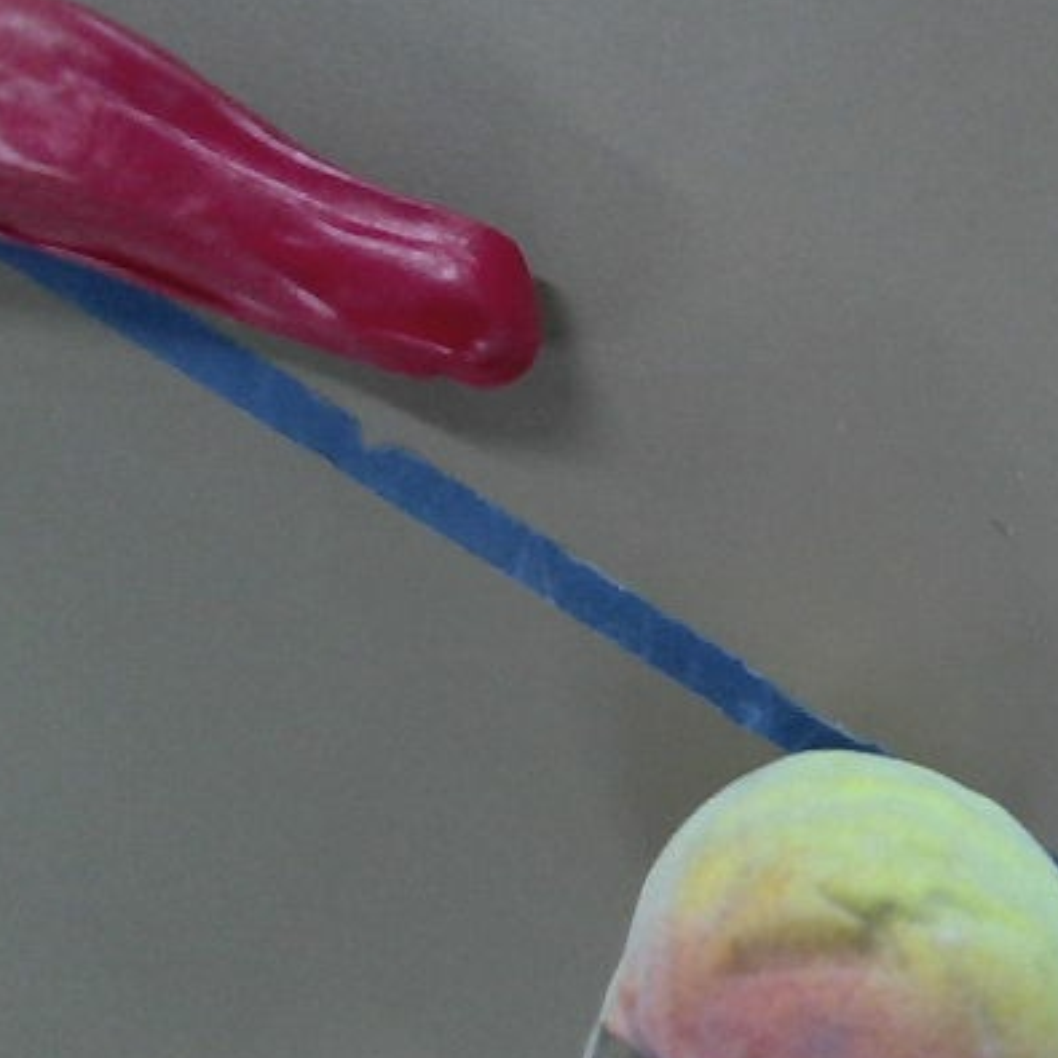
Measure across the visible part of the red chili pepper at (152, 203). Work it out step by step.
True span ≈ 3.5 cm
Edges: (129, 280), (193, 73)
Apparent span = sqrt((193 - 129)^2 + (280 - 73)^2) = 217 px
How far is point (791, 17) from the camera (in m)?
0.203
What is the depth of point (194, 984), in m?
0.233
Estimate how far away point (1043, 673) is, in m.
0.214
